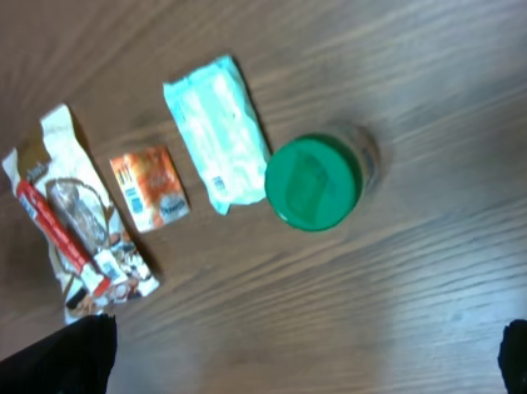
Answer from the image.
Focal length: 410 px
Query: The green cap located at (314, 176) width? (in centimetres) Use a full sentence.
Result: Measured across, the green cap located at (314, 176) comes to 6.7 centimetres.
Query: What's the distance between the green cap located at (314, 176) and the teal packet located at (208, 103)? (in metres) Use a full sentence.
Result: Between the green cap located at (314, 176) and the teal packet located at (208, 103), the distance is 0.138 metres.
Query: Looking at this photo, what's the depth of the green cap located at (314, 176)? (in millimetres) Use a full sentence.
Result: The depth of the green cap located at (314, 176) is 273 millimetres.
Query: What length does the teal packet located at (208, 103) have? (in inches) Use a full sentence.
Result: Physically, the teal packet located at (208, 103) is about 5.0 inches in length.
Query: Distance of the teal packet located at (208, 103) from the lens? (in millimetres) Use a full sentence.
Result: Relative to the camera, the teal packet located at (208, 103) sits at a depth of 352 millimetres.
